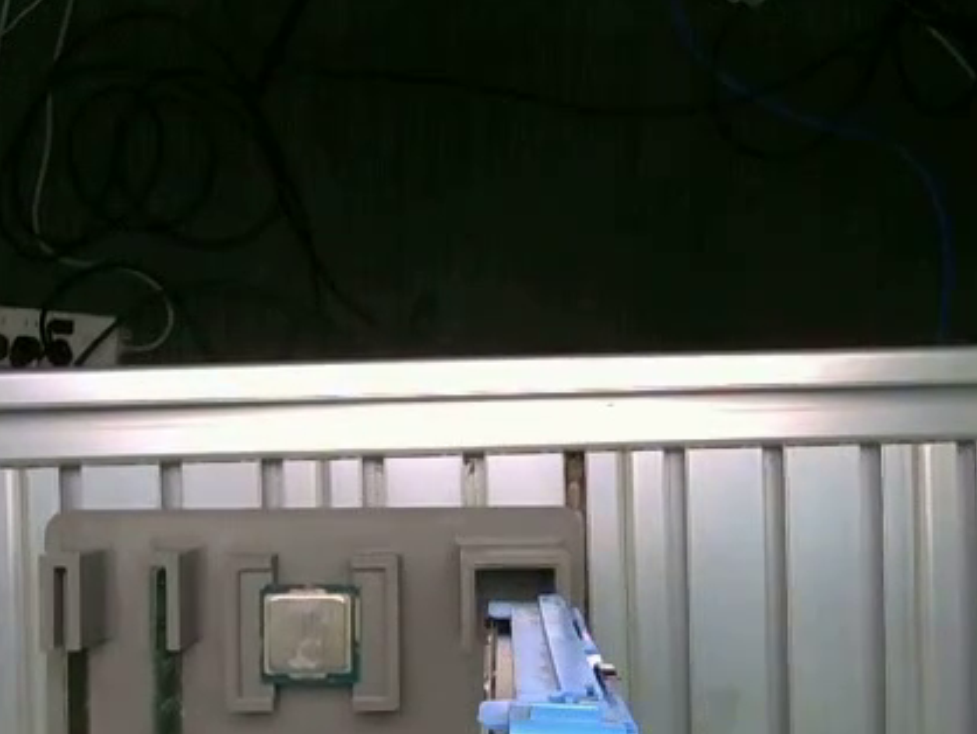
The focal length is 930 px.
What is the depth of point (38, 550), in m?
0.362
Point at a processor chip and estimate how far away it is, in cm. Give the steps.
Pixel: (307, 620)
Edges: (309, 587), (309, 683)
Size in the image = 683 - 587 = 96 px
Actual size: about 3.6 cm
Distance = focal length * actual size / size in the image = 930 * 3.6 / 96 = 34.9 cm
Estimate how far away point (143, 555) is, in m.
0.353
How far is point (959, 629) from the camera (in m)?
0.374
